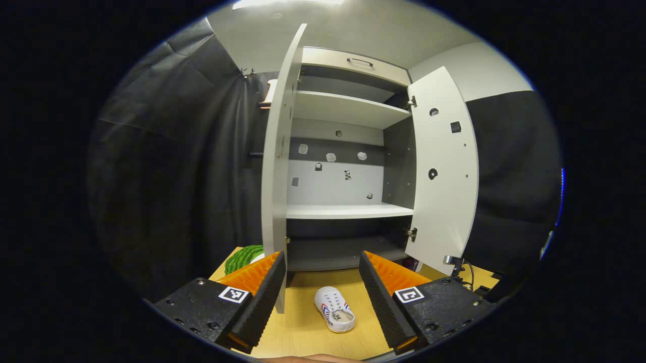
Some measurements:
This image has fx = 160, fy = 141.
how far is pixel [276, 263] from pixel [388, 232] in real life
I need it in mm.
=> 650mm
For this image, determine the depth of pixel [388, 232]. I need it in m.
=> 0.651m
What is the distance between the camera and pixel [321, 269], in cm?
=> 42.5cm
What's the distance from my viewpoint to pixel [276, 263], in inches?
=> 4.8in
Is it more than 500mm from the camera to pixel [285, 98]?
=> Nope
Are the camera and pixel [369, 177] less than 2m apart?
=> Yep
